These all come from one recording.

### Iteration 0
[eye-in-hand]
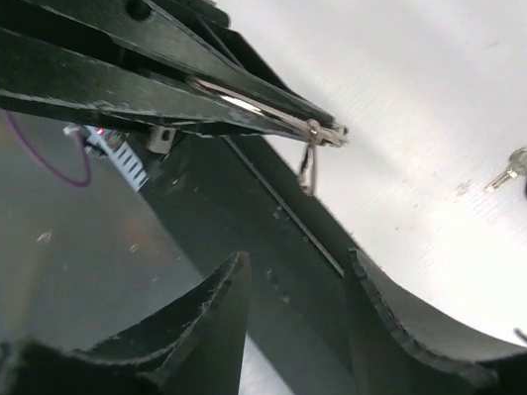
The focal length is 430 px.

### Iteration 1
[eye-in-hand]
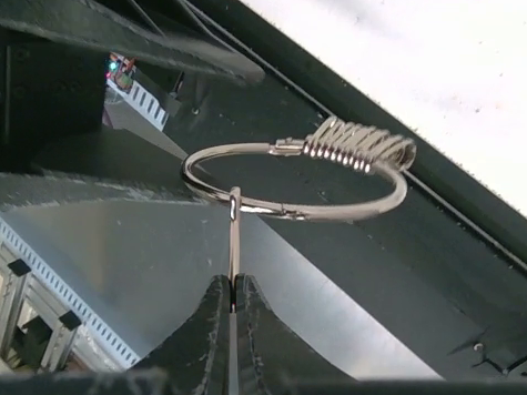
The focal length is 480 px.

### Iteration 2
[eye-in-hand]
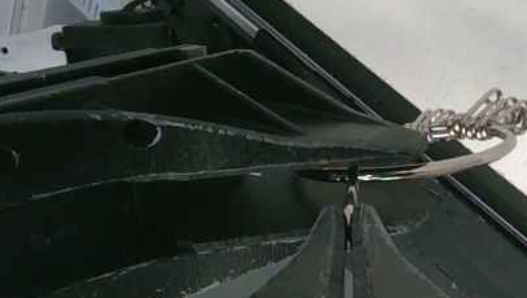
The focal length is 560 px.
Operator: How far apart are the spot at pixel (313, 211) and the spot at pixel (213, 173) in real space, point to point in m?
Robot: 0.038m.
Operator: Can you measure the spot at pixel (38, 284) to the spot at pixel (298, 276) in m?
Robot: 0.099m.
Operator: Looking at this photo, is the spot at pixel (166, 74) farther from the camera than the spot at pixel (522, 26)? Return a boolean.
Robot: False
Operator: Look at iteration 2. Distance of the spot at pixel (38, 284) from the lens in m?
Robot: 0.165m.
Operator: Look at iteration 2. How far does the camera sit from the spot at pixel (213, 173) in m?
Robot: 0.159m.
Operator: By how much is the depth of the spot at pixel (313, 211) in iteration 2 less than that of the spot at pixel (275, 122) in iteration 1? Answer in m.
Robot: 0.278m.
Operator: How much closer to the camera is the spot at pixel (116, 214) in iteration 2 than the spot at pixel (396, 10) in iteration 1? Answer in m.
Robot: 0.199m.
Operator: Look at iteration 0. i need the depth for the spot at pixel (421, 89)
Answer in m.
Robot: 0.411m.
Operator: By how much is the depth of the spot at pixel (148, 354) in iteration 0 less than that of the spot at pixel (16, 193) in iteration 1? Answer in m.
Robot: 0.112m.
